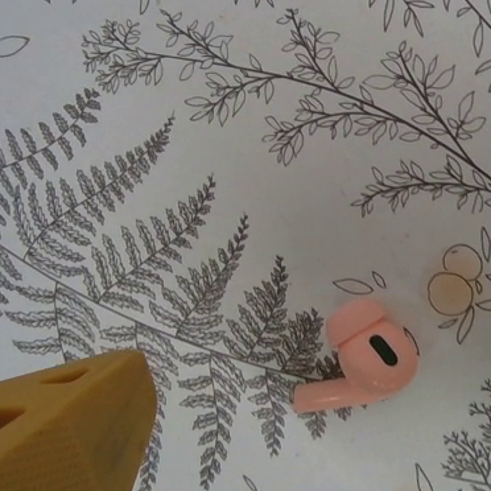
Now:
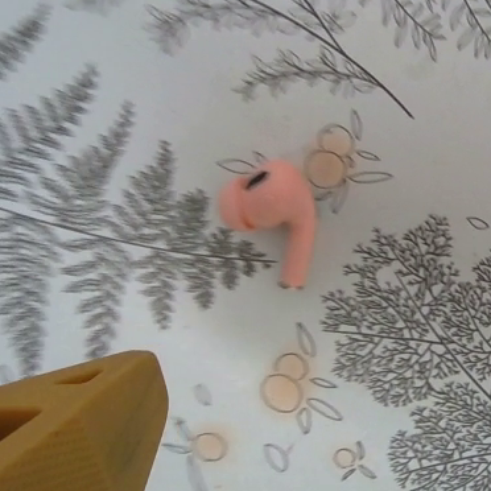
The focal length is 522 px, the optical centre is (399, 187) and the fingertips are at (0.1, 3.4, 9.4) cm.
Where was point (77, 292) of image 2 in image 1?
[192, 407]
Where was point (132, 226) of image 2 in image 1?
[246, 343]
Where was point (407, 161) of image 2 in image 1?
out of view
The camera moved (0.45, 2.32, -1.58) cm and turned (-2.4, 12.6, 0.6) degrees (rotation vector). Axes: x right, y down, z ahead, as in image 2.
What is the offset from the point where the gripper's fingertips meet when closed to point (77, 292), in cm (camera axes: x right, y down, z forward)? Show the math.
In image 1: (192, 407)
Lens distortion: small
Corrected for the turn = (192, 407) rotated by (2.4, -12.6, -0.6) degrees = (52, 410)
Parallax in y = 410 - 292 = 118 px
Pixels from centre = 410 - 187 = 223 px
Depth = (focal length · move down - pixels from centre · move ahead) / parallax = (522 · 2.32 - 223 · (-1.58)) / 118 = (1211.04 - (-352.34)) / 118 = 1563.38 / 118 = 13.2 cm
Right of the camera ≈ -8.3 cm
Down from the camera ≈ 2.7 cm
From the fingertips = (right, down, depth) - fingertips = (-8.3, 2.7, 13.2) - (0.1, 3.4, 9.4) = (-8.4, -0.7, 3.8) cm
Would closing now pinch that exact spot? no
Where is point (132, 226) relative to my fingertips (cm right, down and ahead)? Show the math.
In image 1: (246, 343)
Lens distortion: small
Corrected for the turn = (246, 343) rotated by (2.4, -12.6, -0.6) degrees = (115, 335)
Parallax in y = 335 - 226 = 109 px
Pixels from centre = 335 - 187 = 148 px
Depth = (focal length · move down - pixels from centre · move ahead) / parallax = (522 · 2.32 - 148 · (-1.58)) / 109 = (1211.04 - (-233.84)) / 109 = 1444.88 / 109 = 13.3 cm
Right of the camera = (x - centre x) · depth / focal length = (132 - 399) · 13.3 / 522 = -6.8 cm
Down from the camera = (y - centre y) · depth / focal length = (226 - 187) · 13.3 / 522 = 1.0 cm
From the fingertips = (right, down, depth) - fingertips = (-6.8, 1.0, 13.3) - (0.1, 3.4, 9.4) = (-6.9, -2.4, 3.9) cm
Would closing now pinch that exact spot? no
